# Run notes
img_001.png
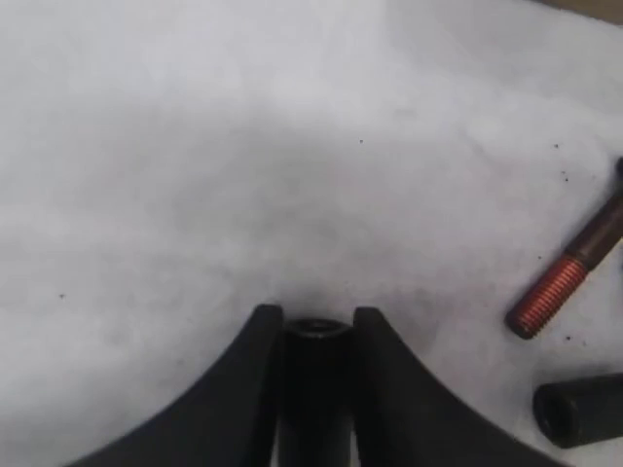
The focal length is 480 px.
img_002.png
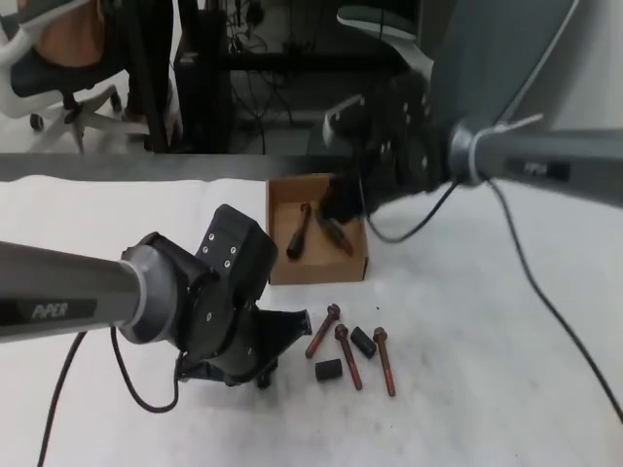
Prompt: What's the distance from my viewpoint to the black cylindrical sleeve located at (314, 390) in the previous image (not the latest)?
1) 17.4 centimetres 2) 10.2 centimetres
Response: 2

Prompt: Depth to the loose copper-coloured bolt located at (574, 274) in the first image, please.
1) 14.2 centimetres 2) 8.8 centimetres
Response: 1

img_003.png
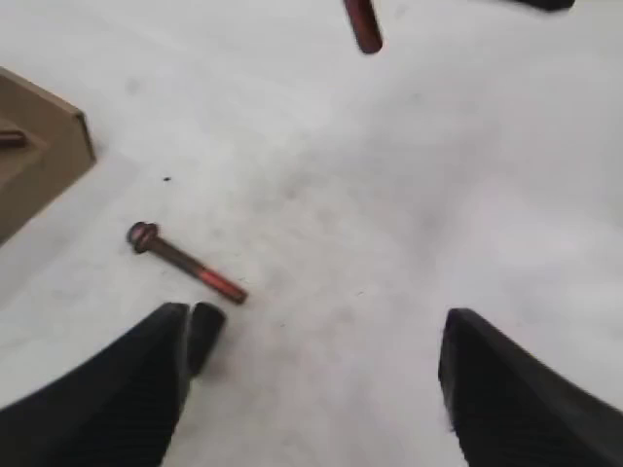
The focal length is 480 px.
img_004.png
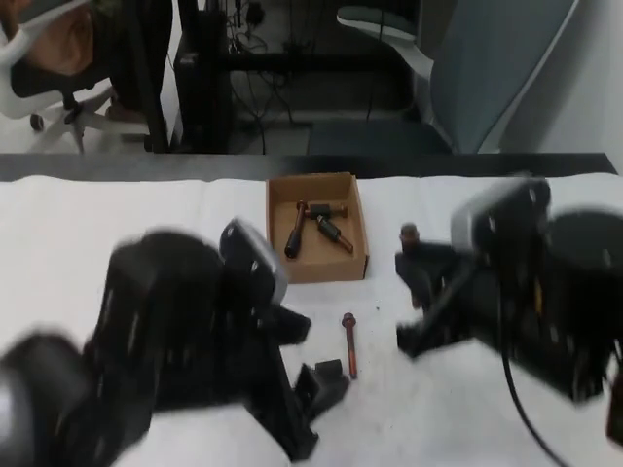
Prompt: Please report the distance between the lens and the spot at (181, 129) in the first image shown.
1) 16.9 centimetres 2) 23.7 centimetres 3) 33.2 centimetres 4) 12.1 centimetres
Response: 4

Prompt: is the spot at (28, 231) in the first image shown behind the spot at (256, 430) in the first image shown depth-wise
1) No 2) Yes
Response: 2

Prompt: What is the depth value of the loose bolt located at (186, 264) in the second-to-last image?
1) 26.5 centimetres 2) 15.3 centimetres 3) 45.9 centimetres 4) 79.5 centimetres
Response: 1

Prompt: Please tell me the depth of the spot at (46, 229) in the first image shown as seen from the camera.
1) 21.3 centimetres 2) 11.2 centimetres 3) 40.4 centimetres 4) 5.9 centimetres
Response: 2

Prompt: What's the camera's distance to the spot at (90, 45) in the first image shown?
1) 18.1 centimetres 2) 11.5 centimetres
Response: 2

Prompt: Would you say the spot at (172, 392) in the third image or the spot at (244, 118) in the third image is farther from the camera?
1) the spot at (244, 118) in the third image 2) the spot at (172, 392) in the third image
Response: 1

